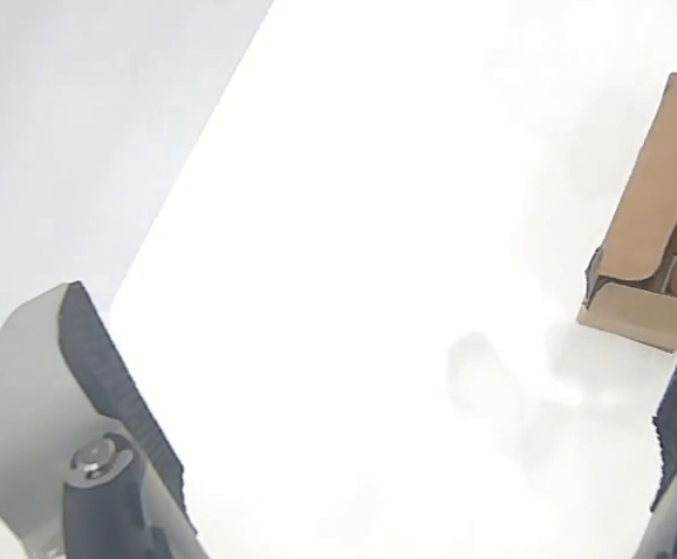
[request] Are the camera and pixel 114,117 more than 220 cm apart? Return a boolean.
[reply] False
[request] closer one? pixel 350,556 / pixel 15,131
[reply] pixel 350,556
[request] At what distance from the camera does pixel 555,272 appear? (in cm) Just the number.
[reply] 34
[request] What's nearer the camera in this picture, the white worktop at 403,202 or pixel 623,210?
[reply] pixel 623,210
[request] How far away does pixel 676,121 sit from the point where this was shot? (in cm) Just the number.
[reply] 17
[request] how far away is pixel 633,488 from the camera in this shot
(in cm) Just the number.
[reply] 31
